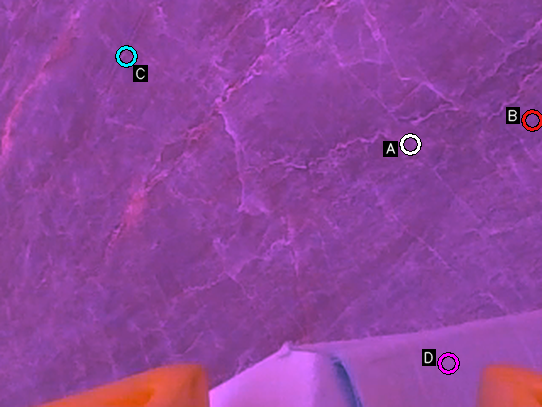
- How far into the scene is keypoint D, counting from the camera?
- 12.3 cm.
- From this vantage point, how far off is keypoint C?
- 29.4 cm.
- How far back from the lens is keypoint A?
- 19.9 cm.
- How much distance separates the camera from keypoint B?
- 17.3 cm.
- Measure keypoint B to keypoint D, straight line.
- 8.2 cm.
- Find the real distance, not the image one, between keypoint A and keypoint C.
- 15.0 cm.
